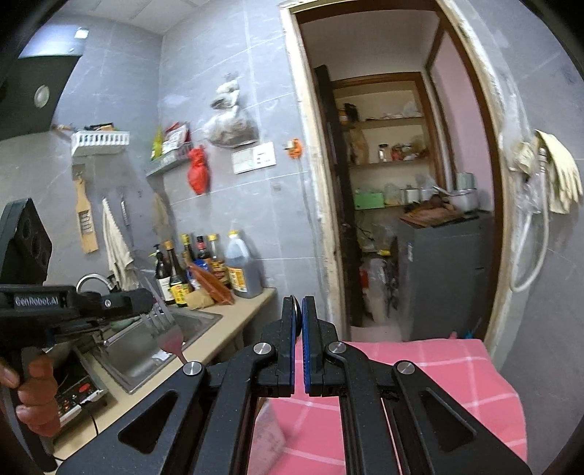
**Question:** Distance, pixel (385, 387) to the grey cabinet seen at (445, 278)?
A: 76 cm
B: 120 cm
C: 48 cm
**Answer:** B

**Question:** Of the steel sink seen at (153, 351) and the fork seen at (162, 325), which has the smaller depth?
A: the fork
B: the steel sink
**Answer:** A

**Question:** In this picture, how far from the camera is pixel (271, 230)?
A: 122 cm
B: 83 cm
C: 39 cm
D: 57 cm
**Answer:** B

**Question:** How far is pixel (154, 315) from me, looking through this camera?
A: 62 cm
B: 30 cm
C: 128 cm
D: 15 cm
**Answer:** D

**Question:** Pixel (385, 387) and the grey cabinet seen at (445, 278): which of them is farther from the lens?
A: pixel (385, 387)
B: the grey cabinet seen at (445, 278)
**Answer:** B

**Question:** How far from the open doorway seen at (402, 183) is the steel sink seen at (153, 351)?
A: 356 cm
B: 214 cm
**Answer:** B

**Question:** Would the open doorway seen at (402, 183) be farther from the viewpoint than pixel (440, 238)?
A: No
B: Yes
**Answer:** B

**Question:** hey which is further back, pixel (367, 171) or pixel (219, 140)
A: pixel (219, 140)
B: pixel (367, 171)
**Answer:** B

